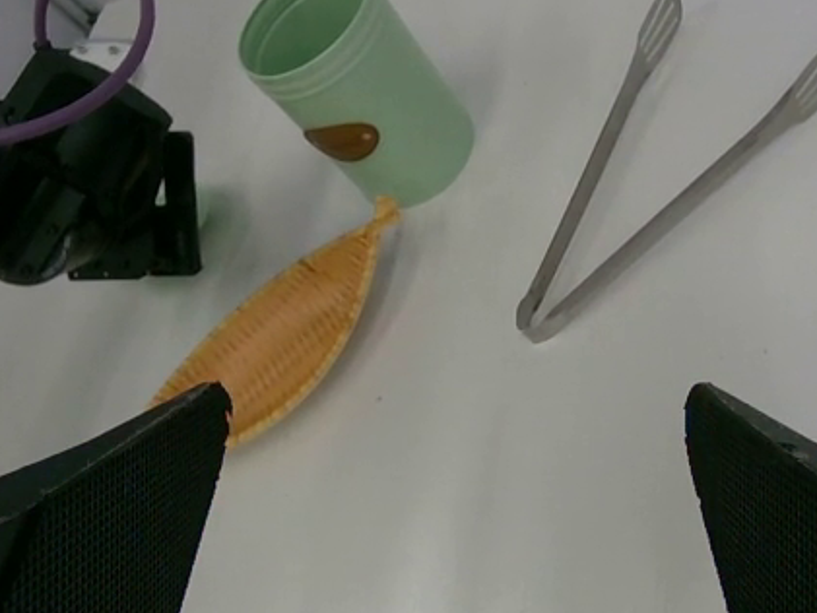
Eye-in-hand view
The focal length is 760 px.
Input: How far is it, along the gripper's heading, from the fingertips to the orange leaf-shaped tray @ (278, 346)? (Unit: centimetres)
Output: 25.2
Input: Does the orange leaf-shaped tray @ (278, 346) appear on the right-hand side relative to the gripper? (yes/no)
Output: no
